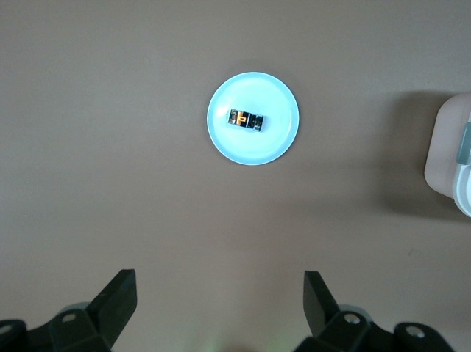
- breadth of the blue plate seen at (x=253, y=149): 18.7 centimetres.
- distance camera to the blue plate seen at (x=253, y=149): 59.8 centimetres.
